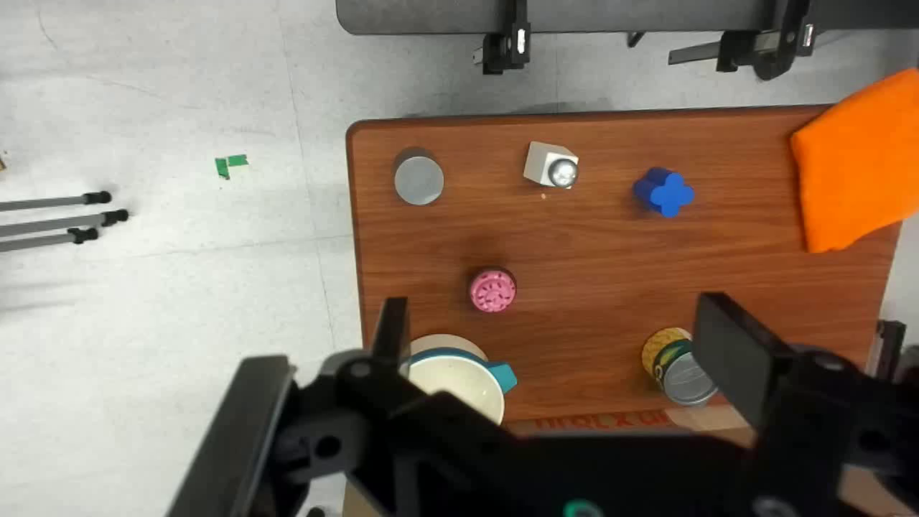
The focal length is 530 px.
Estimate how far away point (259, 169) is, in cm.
120.9
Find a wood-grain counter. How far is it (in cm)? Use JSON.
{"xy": [610, 247], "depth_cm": 56.6}
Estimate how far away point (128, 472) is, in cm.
145.8
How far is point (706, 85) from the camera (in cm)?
127.2
